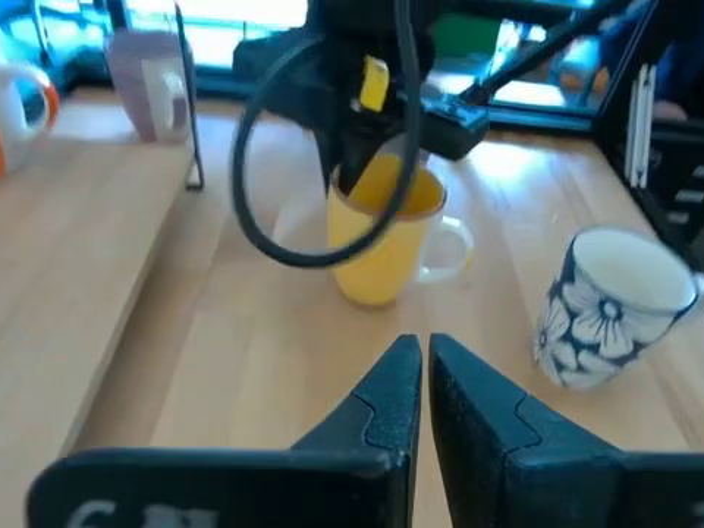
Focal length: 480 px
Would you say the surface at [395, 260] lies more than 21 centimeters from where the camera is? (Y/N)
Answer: Y
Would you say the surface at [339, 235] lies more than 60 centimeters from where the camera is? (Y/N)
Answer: N
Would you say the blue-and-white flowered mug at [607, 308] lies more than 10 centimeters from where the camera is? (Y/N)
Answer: Y
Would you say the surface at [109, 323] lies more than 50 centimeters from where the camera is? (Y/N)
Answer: N
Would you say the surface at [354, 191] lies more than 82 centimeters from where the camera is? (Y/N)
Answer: N
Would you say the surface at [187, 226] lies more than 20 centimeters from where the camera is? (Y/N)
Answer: Y
